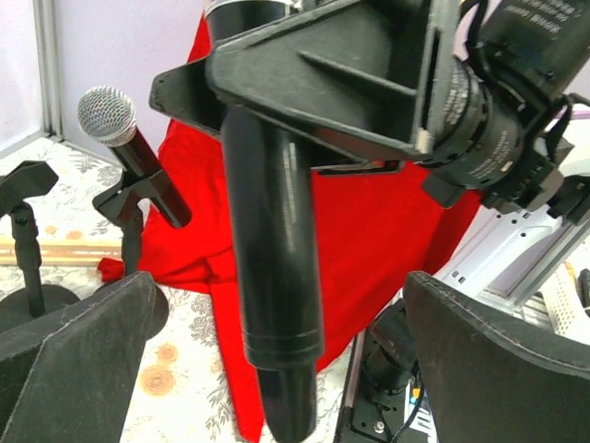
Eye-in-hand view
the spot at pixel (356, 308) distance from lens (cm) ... 61
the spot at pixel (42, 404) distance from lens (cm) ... 8
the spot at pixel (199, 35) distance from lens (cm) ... 59
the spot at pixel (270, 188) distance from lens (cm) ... 15
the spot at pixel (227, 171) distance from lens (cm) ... 16
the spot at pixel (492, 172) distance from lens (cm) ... 26
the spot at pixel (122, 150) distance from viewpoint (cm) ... 41
